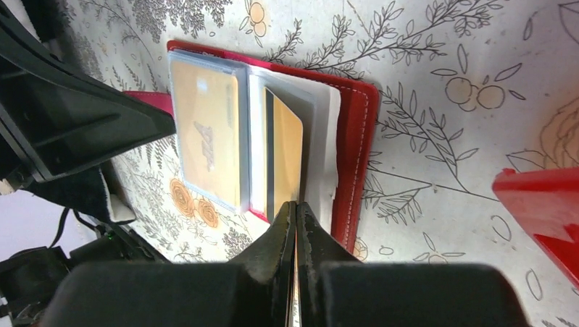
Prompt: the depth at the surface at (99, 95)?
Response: around 19.6 cm

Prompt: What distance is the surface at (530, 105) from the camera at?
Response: around 9.7 cm

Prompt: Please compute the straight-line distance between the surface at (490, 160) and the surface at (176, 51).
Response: around 17.6 cm

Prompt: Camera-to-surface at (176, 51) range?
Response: around 19.3 cm

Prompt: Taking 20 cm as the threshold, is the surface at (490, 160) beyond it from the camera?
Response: nope

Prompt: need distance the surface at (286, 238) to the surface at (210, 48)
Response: around 14.2 cm

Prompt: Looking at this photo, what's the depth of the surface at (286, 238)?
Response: around 9.6 cm

